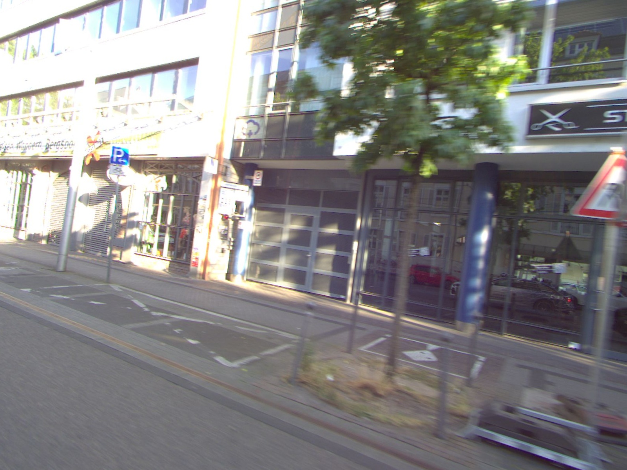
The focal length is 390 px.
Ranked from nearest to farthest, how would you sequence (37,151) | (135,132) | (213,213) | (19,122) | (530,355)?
(530,355) < (213,213) < (135,132) < (37,151) < (19,122)

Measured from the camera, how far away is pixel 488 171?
8457 millimetres

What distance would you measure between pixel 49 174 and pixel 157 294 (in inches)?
495

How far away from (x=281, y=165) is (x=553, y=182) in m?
6.94

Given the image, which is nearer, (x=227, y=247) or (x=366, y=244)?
(x=366, y=244)

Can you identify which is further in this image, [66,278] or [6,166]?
[6,166]

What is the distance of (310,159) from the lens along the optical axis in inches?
405

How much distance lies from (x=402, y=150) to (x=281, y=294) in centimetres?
728

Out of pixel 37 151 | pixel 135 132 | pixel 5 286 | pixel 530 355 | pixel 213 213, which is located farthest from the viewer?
pixel 37 151

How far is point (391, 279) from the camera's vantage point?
11.7 metres

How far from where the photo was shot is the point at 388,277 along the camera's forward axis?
393 inches

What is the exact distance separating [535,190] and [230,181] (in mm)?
8125

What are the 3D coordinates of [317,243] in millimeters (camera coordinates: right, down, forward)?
(101, 229, 11400)

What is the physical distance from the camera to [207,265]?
11.4 metres

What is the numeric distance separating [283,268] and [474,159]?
8.49 m

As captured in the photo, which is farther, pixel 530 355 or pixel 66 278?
pixel 66 278

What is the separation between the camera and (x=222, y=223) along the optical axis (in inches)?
465

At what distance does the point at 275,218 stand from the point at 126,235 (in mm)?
5512

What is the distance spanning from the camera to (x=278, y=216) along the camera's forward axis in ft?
46.6

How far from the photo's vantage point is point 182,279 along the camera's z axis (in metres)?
11.4

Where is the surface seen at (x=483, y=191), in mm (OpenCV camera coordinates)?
(3667, -897, 8456)

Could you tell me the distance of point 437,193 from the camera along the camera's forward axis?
9.58 meters

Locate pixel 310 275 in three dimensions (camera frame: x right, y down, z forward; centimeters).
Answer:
(-9, 116, 1137)
